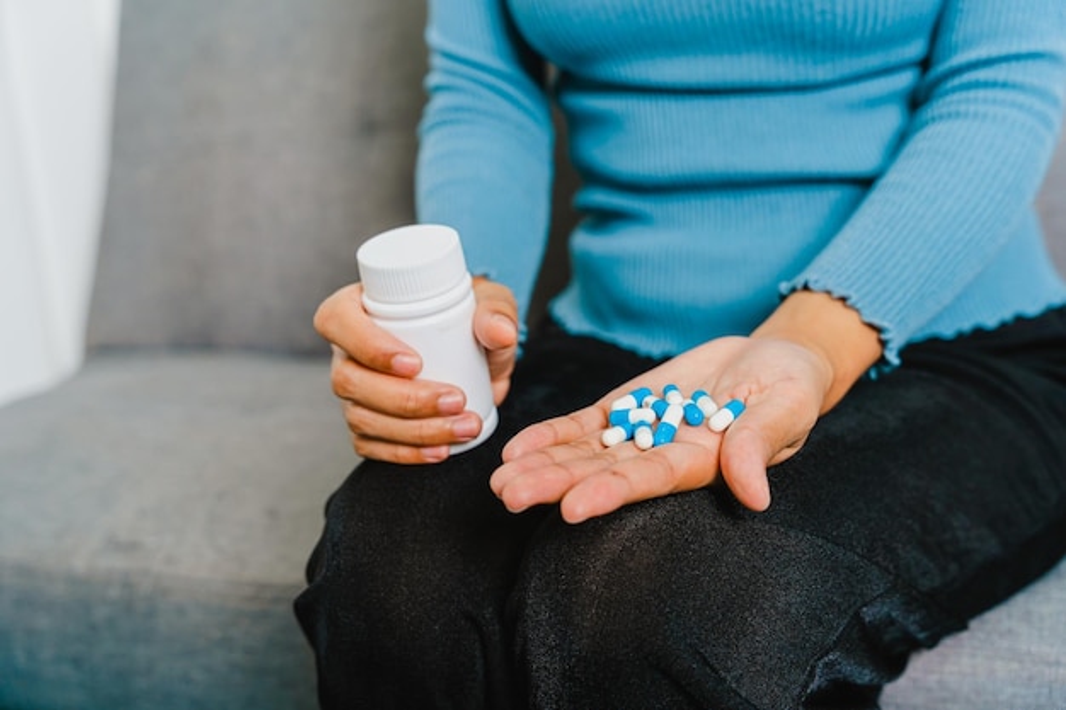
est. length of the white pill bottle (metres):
0.09
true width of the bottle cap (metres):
0.04
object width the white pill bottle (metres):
0.04
